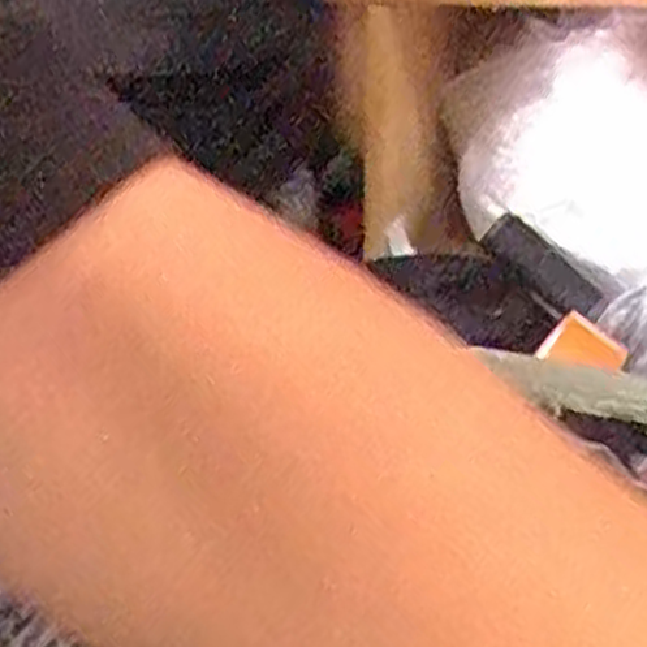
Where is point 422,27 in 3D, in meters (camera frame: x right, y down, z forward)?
(0.082, -0.244, 0.821)

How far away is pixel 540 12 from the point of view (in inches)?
30.28

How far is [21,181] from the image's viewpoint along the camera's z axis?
1.038 m

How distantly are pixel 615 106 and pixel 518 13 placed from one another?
10.8cm

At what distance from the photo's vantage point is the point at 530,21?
0.778 metres

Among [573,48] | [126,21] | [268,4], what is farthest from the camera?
[126,21]

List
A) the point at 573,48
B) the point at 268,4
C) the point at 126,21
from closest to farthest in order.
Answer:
the point at 573,48, the point at 268,4, the point at 126,21

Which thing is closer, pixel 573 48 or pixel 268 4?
pixel 573 48

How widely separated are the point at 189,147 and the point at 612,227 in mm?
402

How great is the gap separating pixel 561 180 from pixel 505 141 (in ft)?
0.189

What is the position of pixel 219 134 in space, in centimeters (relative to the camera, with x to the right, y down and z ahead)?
(-9.9, -18.0, 95.0)

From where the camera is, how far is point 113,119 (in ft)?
3.258

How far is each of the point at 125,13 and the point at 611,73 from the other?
0.463 meters

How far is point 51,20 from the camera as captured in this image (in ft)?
3.230

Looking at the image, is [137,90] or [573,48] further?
[137,90]

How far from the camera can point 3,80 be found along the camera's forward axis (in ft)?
3.332

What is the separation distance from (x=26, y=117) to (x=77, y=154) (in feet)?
0.216

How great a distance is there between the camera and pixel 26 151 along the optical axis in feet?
3.370

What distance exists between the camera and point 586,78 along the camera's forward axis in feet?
2.600

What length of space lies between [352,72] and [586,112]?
0.196m

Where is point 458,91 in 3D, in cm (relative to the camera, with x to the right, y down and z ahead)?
(11.5, -19.6, 84.7)

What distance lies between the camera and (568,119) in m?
0.822
